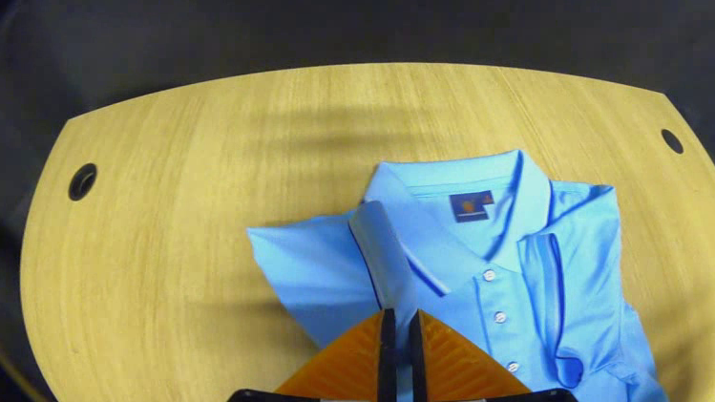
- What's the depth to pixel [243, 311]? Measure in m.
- 0.201 meters
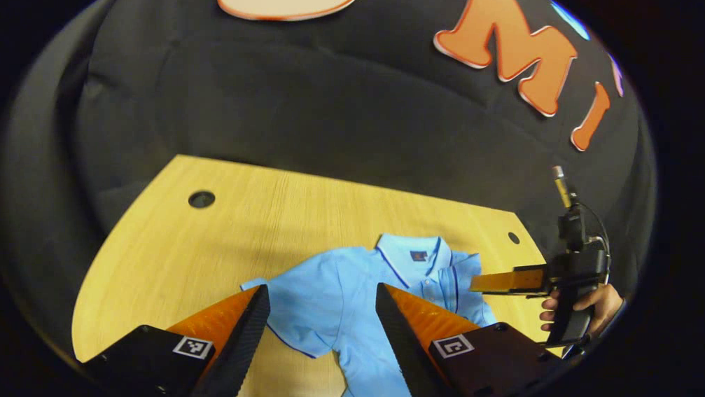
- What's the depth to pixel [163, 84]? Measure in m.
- 0.285 meters
